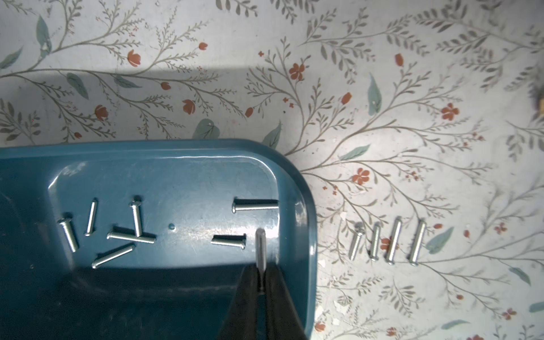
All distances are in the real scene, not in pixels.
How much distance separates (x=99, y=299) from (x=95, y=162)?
135 millimetres

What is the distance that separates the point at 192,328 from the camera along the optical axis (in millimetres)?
175

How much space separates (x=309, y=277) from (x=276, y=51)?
165mm

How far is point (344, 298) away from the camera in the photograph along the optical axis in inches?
8.22

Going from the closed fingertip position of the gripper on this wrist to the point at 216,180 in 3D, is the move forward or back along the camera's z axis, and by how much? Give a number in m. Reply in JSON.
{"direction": "forward", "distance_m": 0.083}

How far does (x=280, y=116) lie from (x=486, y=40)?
0.183m

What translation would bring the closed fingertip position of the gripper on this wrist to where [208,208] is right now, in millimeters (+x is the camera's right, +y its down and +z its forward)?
(-54, -13, 89)

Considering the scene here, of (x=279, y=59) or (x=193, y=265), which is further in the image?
(x=193, y=265)

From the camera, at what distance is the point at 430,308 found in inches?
8.33

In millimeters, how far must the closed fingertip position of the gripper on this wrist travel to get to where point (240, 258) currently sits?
111

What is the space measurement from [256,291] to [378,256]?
0.175 meters

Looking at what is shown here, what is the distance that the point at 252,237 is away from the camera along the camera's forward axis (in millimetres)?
191

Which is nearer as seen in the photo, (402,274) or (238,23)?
(238,23)

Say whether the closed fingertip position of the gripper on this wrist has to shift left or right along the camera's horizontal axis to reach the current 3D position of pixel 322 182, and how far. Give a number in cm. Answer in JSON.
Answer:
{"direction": "right", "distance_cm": 5.6}

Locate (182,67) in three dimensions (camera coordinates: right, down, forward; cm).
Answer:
(-6.9, -7.9, 16.3)

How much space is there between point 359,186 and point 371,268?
0.087m

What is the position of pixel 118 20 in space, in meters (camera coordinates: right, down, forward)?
(-0.119, -0.111, 0.156)

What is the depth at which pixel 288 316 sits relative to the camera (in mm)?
64

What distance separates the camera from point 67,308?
184 millimetres

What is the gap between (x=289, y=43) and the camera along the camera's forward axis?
160mm

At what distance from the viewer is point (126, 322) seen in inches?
7.10

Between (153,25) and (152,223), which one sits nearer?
(153,25)

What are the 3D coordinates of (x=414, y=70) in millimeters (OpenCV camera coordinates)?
(131, -77, 164)

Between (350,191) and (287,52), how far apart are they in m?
0.132

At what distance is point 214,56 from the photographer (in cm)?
16.2
